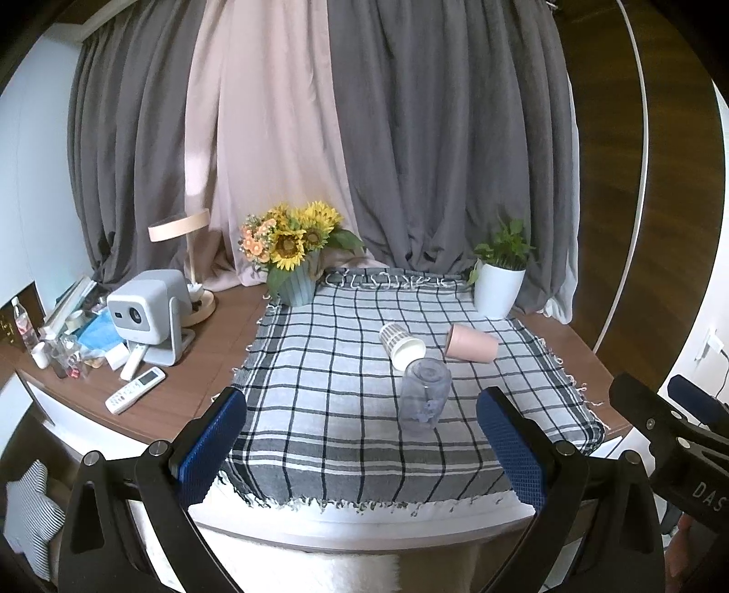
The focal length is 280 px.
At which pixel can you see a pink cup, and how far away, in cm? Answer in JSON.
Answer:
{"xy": [472, 343], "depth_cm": 54.1}

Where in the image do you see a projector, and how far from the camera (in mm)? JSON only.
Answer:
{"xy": [146, 312], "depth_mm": 429}

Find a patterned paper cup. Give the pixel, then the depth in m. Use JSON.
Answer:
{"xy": [401, 345], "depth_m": 0.520}

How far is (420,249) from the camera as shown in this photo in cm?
84.2

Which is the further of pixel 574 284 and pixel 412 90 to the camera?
pixel 574 284

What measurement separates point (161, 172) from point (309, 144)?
0.49 metres

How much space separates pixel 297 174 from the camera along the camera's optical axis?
73.5 cm

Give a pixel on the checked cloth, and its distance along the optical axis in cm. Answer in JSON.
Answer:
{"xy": [328, 365], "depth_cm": 55.3}

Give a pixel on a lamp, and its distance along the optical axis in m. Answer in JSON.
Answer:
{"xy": [182, 225], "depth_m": 0.550}

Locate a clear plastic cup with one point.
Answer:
(424,396)

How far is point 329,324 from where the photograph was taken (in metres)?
0.69

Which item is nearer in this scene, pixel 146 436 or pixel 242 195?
pixel 146 436

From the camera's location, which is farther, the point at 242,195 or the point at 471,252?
the point at 471,252

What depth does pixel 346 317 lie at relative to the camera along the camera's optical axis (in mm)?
714

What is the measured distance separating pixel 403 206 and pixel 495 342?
0.45 metres

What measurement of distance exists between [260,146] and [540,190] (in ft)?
2.55

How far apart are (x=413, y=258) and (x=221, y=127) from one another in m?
0.71

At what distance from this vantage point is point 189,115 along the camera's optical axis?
581 mm

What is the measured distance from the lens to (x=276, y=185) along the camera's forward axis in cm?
73.1

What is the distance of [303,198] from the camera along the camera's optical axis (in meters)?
0.77

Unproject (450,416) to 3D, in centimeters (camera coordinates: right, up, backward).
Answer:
(14.8, -20.5, -43.6)

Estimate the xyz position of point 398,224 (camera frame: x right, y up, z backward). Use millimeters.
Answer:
(100, 209, -796)

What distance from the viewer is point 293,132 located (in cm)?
66.6
